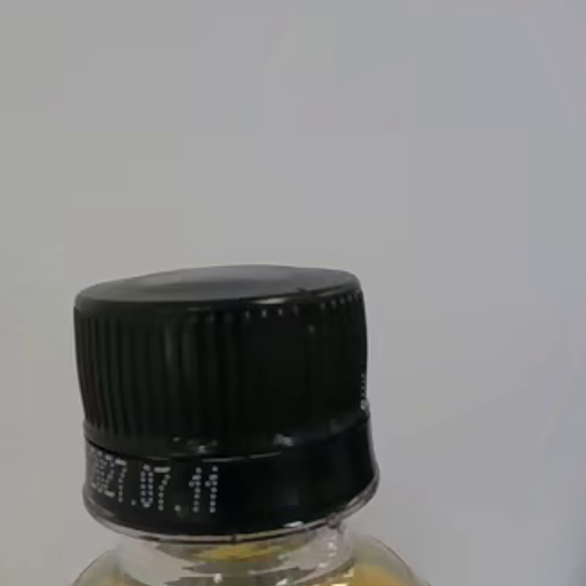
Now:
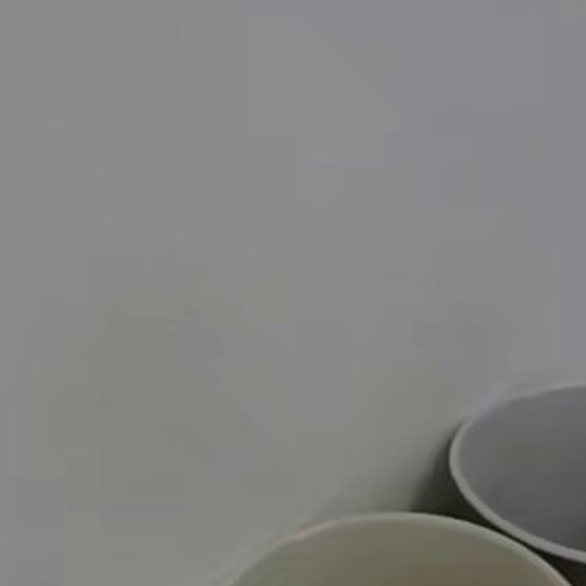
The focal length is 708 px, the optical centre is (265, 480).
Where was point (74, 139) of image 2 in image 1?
out of view
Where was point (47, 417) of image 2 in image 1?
out of view
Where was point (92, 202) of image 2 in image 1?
out of view
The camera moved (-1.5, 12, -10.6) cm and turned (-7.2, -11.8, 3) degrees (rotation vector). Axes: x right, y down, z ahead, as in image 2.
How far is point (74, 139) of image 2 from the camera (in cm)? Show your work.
In image 1: out of view, so can't triangulate
Depth by eye ≈ 28.3 cm
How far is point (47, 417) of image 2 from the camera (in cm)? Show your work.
In image 1: out of view, so can't triangulate
Depth by eye ≈ 31.5 cm
